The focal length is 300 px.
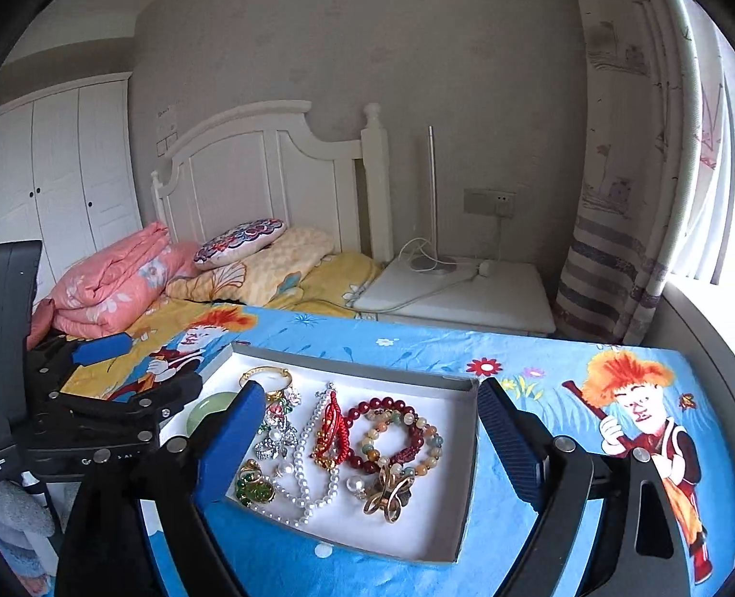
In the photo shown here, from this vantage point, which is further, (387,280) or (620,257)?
(387,280)

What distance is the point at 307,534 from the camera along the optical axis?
0.14 meters

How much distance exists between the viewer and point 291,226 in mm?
1197

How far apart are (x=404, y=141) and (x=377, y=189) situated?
0.664 feet

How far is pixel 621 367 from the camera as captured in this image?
0.858 ft

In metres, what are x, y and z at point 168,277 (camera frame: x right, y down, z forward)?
(-0.830, -0.092, 1.028)

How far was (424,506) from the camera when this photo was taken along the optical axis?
17.7 centimetres

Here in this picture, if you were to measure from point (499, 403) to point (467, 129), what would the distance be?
99.4 cm

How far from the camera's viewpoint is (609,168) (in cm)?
46.3

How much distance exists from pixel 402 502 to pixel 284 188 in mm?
1195

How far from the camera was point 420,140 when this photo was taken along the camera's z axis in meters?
0.91

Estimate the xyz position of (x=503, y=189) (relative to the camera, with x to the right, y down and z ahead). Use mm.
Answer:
(455, -369, 874)

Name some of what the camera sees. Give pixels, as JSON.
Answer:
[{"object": "red cord bracelet", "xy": [333, 433]}]

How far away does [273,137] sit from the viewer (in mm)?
1046

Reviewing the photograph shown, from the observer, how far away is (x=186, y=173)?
51.42 inches

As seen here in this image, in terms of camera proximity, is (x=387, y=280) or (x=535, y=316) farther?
(x=387, y=280)

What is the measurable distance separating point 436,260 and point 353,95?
68.8 cm

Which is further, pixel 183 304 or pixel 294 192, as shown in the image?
pixel 294 192
